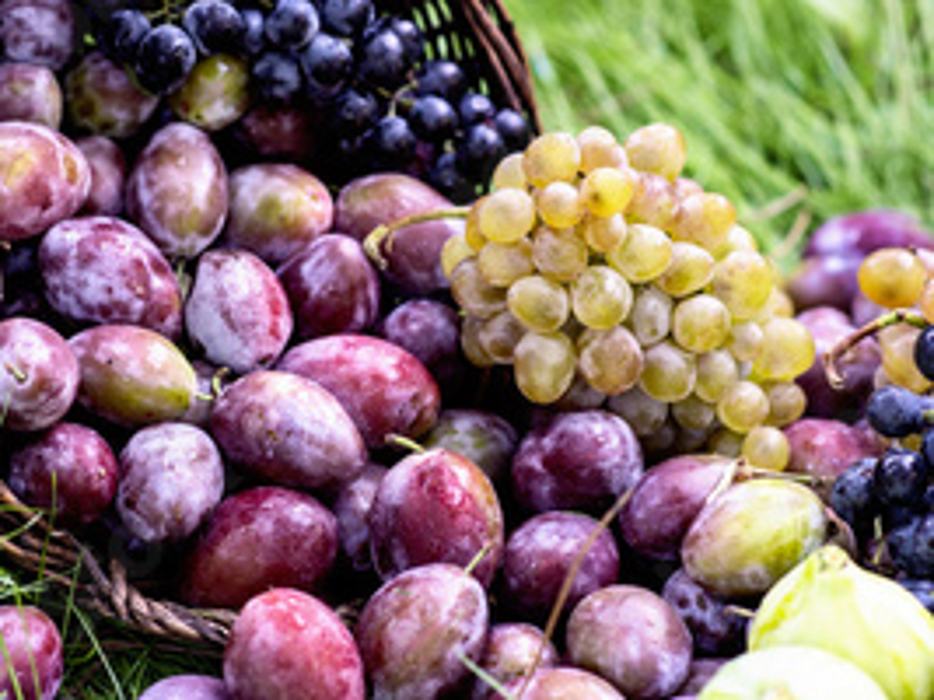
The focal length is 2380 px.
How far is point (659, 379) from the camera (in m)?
0.609
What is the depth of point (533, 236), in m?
0.607
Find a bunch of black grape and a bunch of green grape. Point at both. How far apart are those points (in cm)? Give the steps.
Bunch of black grape: pixel (292, 47), depth ≈ 62.9 cm
Bunch of green grape: pixel (631, 295), depth ≈ 60.3 cm
Offset in the image plane ≈ 10.9 cm
Depth offset = 62.9 - 60.3 = 2.6 cm
Straight-line distance = sqrt(offset in the image plane^2 + depth offset^2) = sqrt(10.9^2 + 2.6^2) = 11.2 cm
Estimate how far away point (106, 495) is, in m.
0.578
